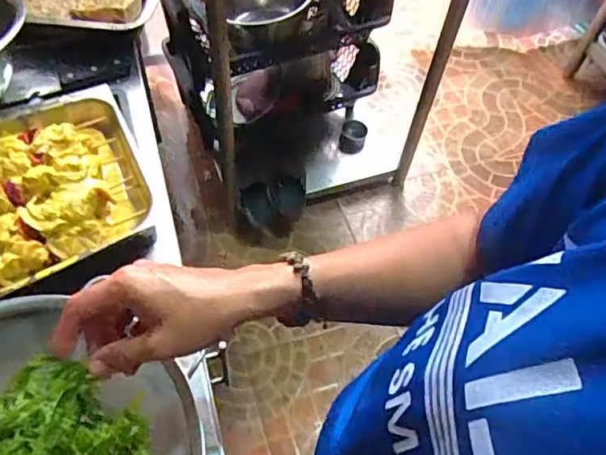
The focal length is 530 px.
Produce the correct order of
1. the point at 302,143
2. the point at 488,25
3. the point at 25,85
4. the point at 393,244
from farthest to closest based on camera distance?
the point at 488,25 > the point at 302,143 > the point at 25,85 > the point at 393,244

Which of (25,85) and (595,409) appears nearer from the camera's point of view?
(595,409)

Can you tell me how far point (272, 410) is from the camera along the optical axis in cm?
128.3

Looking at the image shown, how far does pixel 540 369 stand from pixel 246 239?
129.9cm

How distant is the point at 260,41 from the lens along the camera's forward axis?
1.303 metres

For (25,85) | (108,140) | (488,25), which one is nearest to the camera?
(108,140)

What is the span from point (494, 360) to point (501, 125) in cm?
178.9

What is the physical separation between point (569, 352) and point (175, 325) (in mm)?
215

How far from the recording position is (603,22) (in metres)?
1.777

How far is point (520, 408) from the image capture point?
21.5 cm

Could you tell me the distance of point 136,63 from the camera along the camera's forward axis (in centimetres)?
70.7

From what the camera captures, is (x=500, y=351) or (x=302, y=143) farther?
(x=302, y=143)

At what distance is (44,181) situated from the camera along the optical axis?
1.726 ft

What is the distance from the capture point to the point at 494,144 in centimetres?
178.4

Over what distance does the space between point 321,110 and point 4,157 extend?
1127mm

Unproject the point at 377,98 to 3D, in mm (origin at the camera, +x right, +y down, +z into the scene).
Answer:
(253, -455, 1808)

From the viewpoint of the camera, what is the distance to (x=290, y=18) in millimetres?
1301

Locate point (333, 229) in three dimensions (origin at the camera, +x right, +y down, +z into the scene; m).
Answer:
(0.085, -0.001, 1.573)

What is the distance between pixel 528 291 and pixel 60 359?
0.928ft

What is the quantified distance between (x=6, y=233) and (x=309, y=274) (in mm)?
311

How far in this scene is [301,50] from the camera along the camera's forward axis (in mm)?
1374

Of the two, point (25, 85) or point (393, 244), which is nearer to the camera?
point (393, 244)

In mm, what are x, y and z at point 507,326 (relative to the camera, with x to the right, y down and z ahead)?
(87, 41, 238)
